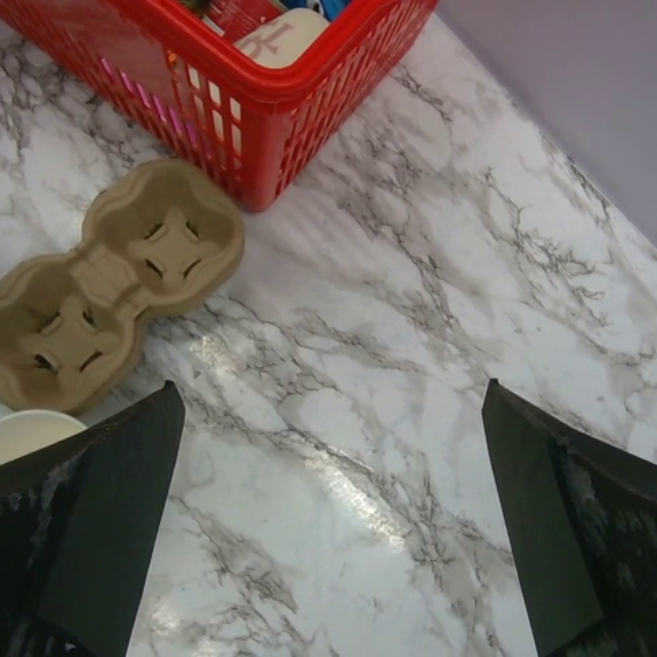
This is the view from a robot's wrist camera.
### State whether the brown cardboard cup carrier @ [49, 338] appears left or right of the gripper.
left

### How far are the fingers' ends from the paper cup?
26.8 centimeters

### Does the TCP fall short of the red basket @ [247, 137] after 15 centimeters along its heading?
yes

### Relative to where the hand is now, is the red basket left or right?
left

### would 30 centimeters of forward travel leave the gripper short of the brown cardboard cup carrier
no

